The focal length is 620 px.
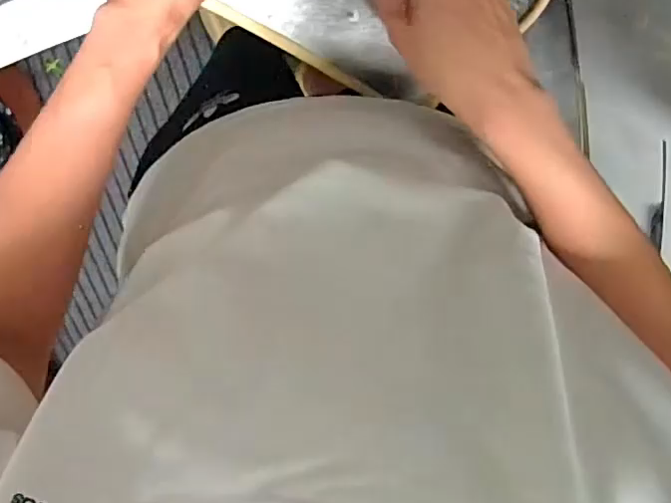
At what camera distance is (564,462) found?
186 millimetres

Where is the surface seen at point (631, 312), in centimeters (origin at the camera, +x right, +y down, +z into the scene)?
(16.0, 3.1, 30.0)

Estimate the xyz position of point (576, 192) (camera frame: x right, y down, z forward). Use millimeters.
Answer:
(130, -31, 311)

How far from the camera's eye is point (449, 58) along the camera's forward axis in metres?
0.321

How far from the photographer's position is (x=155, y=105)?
0.592 m

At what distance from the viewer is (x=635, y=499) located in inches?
7.20

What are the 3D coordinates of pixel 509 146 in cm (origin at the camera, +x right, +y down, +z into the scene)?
(9.4, -5.5, 31.7)

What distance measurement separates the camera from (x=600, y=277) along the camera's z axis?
304 millimetres

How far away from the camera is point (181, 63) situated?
0.579m

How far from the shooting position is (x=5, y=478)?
0.556ft

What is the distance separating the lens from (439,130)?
1.193 feet

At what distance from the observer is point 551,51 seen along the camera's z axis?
1.304 metres
